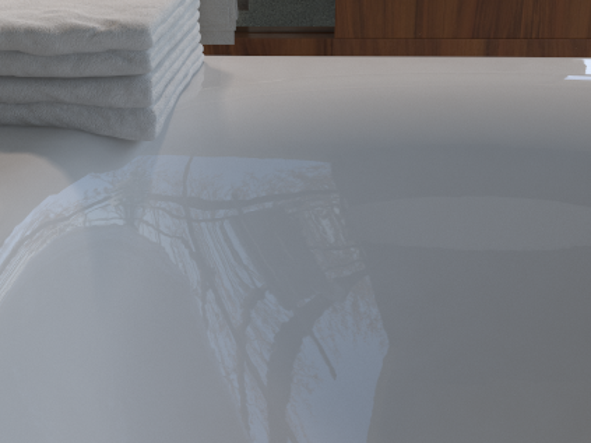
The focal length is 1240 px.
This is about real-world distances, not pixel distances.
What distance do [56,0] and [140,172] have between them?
252 mm

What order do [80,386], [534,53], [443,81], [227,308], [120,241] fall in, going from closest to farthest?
[80,386] < [120,241] < [227,308] < [443,81] < [534,53]

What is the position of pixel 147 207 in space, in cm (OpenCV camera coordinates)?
(-17, -2, 145)

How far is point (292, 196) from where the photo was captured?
155cm

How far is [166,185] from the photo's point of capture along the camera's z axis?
148 centimetres

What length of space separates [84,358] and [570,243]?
64cm

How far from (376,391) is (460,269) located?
0.61 feet

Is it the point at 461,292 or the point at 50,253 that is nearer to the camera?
the point at 50,253

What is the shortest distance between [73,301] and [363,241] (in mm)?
438

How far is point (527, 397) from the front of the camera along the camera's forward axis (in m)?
1.57

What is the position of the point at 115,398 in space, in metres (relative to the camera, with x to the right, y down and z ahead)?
(-0.19, 0.19, 1.32)

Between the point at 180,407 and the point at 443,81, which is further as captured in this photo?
the point at 443,81

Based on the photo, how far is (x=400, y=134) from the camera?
1577 millimetres

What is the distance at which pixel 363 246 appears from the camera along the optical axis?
1585mm

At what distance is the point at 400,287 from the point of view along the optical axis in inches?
62.8

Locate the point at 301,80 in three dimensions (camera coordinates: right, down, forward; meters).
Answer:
(0.01, -0.18, 1.62)

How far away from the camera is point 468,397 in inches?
62.1

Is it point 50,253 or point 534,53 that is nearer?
point 50,253

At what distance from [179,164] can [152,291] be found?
6.5 inches

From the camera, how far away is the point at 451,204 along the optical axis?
5.19 feet

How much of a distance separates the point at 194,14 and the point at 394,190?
0.35 metres

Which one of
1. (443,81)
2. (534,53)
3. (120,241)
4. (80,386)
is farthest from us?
(534,53)

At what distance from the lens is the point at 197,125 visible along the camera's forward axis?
153 centimetres
